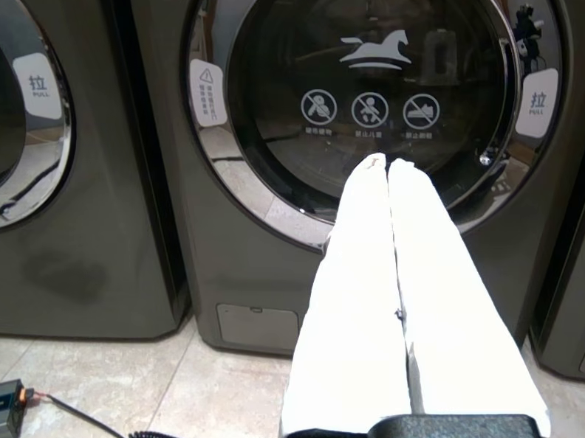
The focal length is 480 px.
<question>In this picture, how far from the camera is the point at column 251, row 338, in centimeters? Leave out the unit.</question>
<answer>98.5</answer>
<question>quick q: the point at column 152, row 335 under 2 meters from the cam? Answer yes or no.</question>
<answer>yes</answer>
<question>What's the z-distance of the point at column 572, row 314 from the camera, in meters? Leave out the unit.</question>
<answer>0.836</answer>
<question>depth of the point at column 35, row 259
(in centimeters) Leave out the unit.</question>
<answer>95.7</answer>
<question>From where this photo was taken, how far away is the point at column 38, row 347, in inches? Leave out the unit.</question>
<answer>42.3</answer>
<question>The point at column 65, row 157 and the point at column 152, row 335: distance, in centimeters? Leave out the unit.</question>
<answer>41.5</answer>
